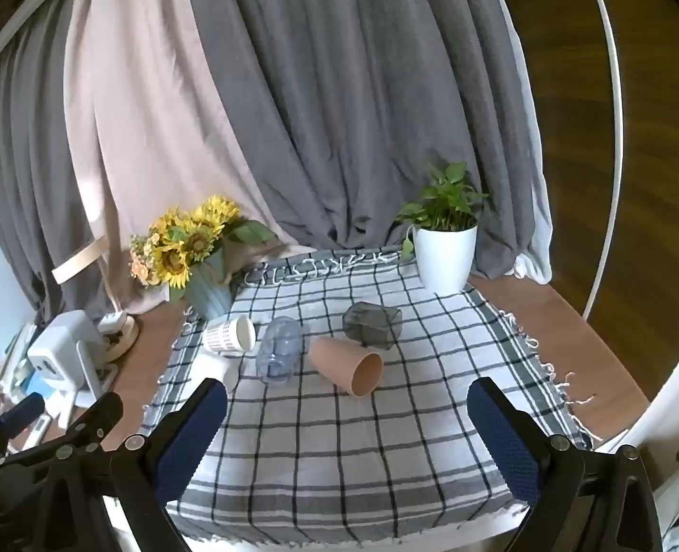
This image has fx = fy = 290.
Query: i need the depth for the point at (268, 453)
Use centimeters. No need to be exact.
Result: 35 centimeters
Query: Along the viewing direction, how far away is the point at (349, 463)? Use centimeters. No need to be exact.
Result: 32 centimeters
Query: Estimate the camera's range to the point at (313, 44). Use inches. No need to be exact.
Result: 20 inches
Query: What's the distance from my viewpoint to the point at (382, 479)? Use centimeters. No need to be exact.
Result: 30 centimeters
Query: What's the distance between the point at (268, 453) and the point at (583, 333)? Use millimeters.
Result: 609 millimeters
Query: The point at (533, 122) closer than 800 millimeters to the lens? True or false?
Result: true
